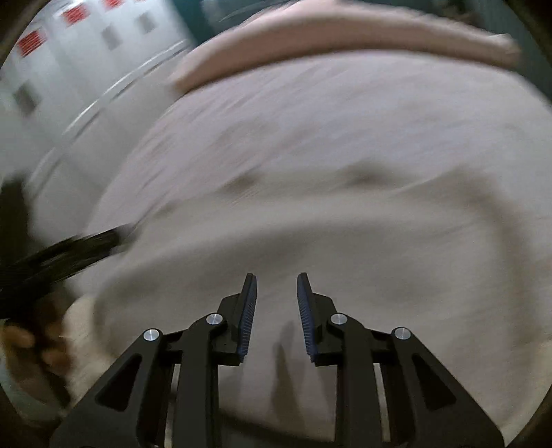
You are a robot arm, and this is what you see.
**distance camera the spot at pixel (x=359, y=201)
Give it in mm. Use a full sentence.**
The spot at pixel (x=359, y=201) is at a depth of 211 mm.

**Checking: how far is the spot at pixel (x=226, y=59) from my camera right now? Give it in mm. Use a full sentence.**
As far as I can tell, the spot at pixel (x=226, y=59) is 608 mm from the camera.

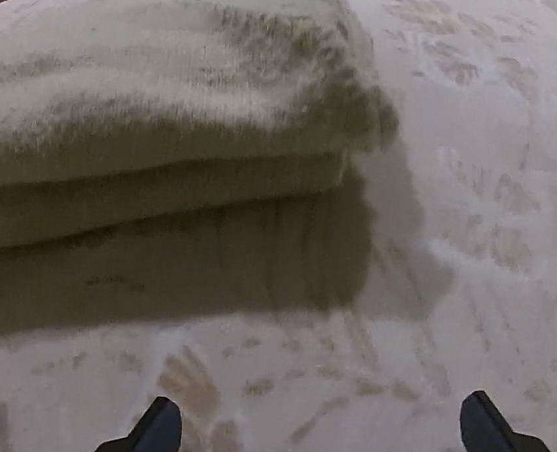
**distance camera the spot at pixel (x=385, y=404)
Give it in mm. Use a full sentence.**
The spot at pixel (x=385, y=404) is at a depth of 123 mm.

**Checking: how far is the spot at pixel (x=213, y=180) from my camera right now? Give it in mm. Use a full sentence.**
As far as I can tell, the spot at pixel (x=213, y=180) is 164 mm from the camera.

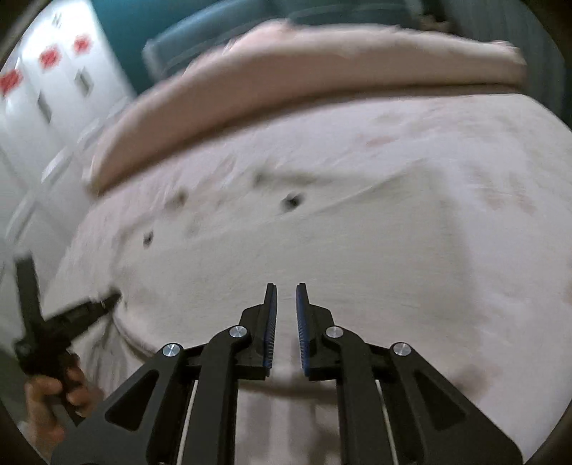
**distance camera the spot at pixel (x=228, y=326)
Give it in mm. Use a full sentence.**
The spot at pixel (x=228, y=326) is at a depth of 175 mm.

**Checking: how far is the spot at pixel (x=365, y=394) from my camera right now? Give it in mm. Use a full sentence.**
As far as I can tell, the spot at pixel (x=365, y=394) is 47 mm from the camera.

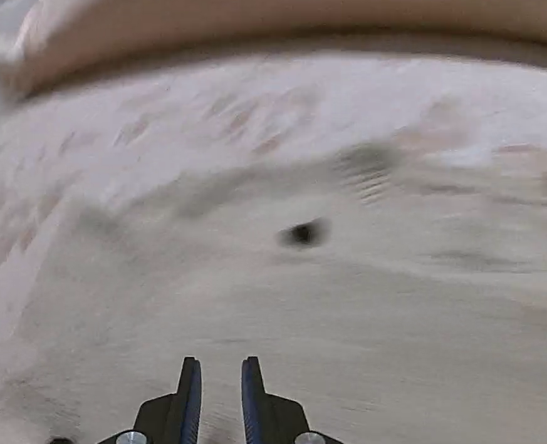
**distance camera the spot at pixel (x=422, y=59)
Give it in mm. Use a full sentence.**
The spot at pixel (x=422, y=59) is at a depth of 384 mm.

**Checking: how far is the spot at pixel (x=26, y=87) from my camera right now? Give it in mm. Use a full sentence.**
As far as I can tell, the spot at pixel (x=26, y=87) is 526 mm from the camera.

